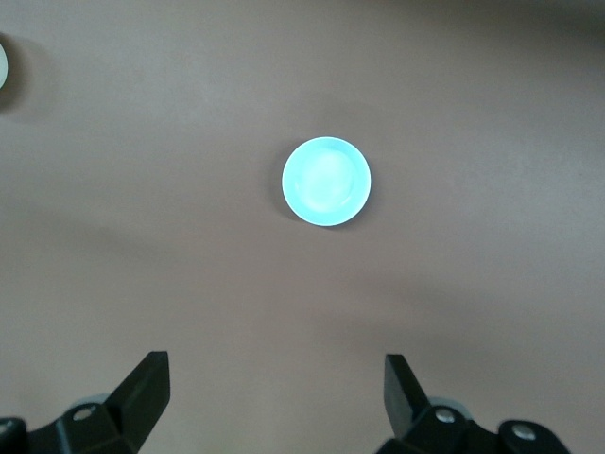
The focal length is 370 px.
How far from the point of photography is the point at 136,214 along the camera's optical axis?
1.814ft

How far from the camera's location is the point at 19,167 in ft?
1.798

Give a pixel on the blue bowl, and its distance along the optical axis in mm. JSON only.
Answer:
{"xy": [327, 182], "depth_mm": 533}

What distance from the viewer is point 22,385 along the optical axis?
60.2cm

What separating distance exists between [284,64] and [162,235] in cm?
31.0

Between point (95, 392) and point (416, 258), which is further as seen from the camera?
point (95, 392)

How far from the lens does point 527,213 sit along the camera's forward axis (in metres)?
0.534

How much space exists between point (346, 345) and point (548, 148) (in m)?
0.416

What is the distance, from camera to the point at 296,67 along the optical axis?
51.4cm

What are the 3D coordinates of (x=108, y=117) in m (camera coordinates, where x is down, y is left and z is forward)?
(-0.163, 0.289, 0.533)

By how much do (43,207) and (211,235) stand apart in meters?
0.264

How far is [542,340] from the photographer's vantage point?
0.561 metres

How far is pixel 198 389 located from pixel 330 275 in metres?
0.288

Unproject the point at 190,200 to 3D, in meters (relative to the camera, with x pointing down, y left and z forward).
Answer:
(-0.041, 0.171, 0.547)

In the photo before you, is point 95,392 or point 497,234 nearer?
point 497,234

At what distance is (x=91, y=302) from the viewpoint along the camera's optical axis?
576mm

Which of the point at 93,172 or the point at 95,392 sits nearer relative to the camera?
the point at 93,172

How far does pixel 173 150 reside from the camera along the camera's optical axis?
21.16 inches
